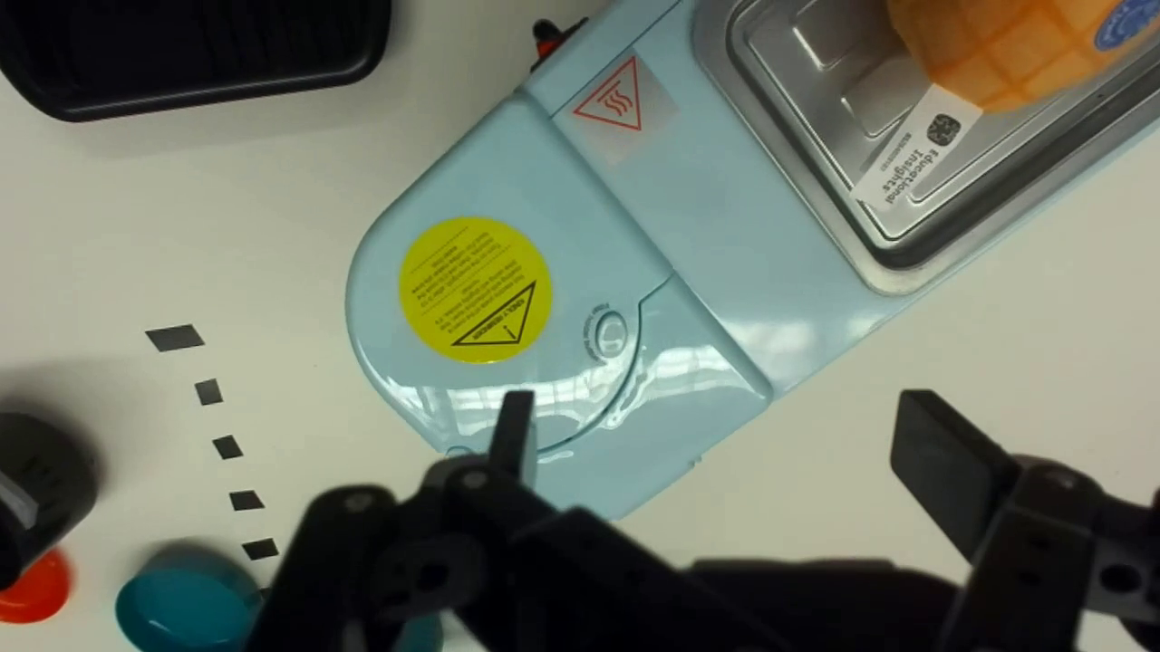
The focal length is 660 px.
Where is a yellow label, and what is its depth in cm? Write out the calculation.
Position in the image: (473, 277)
Edges: (400, 290), (551, 290)
Apparent size = 551 - 400 = 151 px
Physical size ≈ 6.5 cm
Distance from the camera = focal length * physical size / apparent size = 660 * 6.5 / 151 = 28.4 cm
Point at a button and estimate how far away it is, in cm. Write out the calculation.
Position in the image: (610, 327)
Edges: (611, 312), (611, 357)
Apparent size = 357 - 312 = 45 px
Physical size ≈ 2.0 cm
Distance from the camera = focal length * physical size / apparent size = 660 * 2.0 / 45 = 29.3 cm
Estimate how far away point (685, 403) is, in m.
0.306
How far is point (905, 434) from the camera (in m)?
0.154
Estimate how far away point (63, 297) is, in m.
0.489
